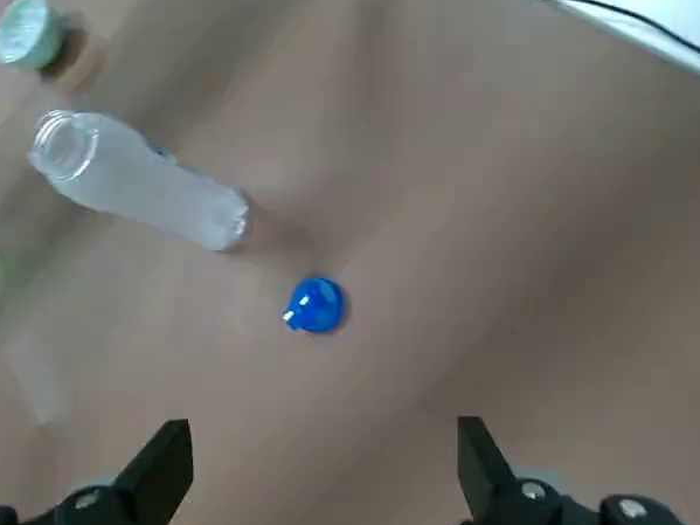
Q: Estimate the camera's range to the bottle at (131,191). A rough figure will do.
A: 44 centimetres
Q: Tell me the distance between the bottle at (131,191) and the spot at pixel (27,147). A rough figure will do.
A: 52 centimetres
Q: what's the real distance the spot at pixel (501,99) to the spot at pixel (399,457)
A rough figure will do.
A: 40 centimetres
Q: Give me the range from the camera to the spot at pixel (399,457). A rough figure will do.
A: 46 centimetres
Q: In this image, which is closer: the spot at pixel (27,147) or the spot at pixel (580,78)?
A: the spot at pixel (580,78)
Q: Guess how far the spot at pixel (501,99) is from the lens. A rough figure will do.
A: 49 centimetres
Q: Of the spot at pixel (581,235) and the spot at pixel (513,30), is the latter farther from the camera? Yes or no?
A: yes
Q: From the camera, how far is the spot at pixel (325,461)? A rough figure will do.
A: 49 centimetres
